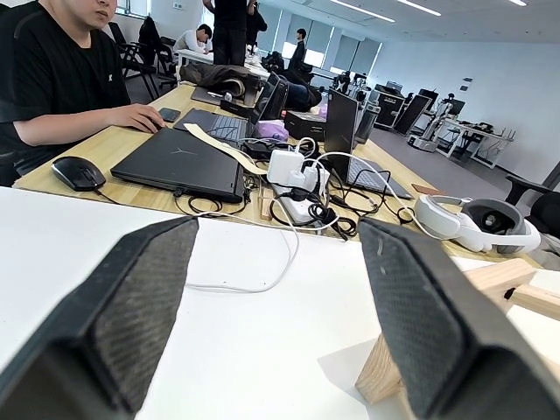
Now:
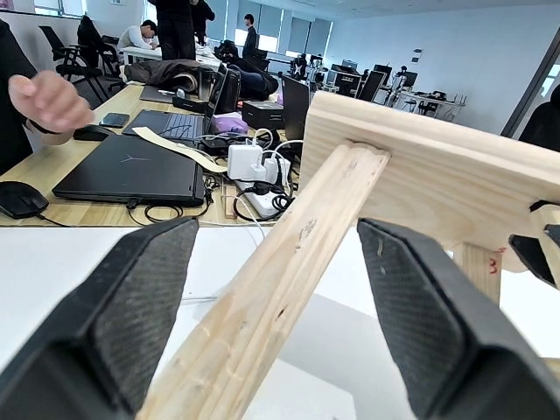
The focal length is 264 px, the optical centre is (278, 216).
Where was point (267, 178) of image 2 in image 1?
[305, 186]
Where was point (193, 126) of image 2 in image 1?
[238, 128]
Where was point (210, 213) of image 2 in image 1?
[247, 211]
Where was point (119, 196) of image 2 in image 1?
[167, 183]
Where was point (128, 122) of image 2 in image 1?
[179, 118]
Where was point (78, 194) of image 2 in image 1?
[131, 177]
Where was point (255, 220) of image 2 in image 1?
[291, 224]
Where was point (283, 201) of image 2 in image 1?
[319, 210]
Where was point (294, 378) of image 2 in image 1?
[316, 381]
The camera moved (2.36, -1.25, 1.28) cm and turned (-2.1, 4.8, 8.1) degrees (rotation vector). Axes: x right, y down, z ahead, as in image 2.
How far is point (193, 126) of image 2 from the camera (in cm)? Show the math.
In image 1: (238, 128)
Lens distortion: small
Without the rotation = (238, 128) rotated by (2.1, -4.8, -8.1) degrees = (201, 124)
Shift in x = 201 - 193 = 8 px, too small to triangulate
Depth by eye: about 100.7 cm
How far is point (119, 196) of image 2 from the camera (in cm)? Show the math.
In image 1: (167, 183)
Lens distortion: small
Without the rotation = (167, 183) rotated by (2.1, -4.8, -8.1) degrees = (135, 190)
Shift in x = 135 - 119 = 16 px
Pixels from centre = 135 - 278 = -143 px
Depth = (focal length * move right - pixels from centre * move ahead) / shift = (264 * 2.36 - (-143) * 1.28) / 16 = (623.04 - (-183.04)) / 16 = 806.08 / 16 = 50.4 cm
